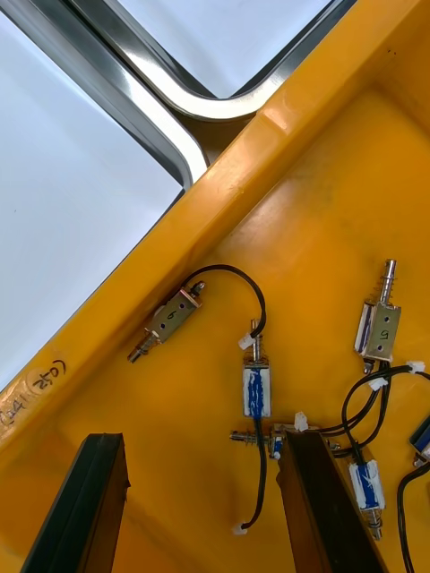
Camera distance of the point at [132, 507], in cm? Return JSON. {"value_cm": 20.9}
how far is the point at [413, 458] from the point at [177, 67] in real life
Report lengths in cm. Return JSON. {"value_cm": 25.6}
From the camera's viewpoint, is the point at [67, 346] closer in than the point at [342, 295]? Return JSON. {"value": true}
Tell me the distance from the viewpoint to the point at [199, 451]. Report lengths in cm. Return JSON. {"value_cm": 20.8}
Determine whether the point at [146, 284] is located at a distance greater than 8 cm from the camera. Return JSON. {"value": true}
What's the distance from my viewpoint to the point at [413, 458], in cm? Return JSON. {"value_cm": 19.9}
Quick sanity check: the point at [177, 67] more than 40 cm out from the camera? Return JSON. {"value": false}
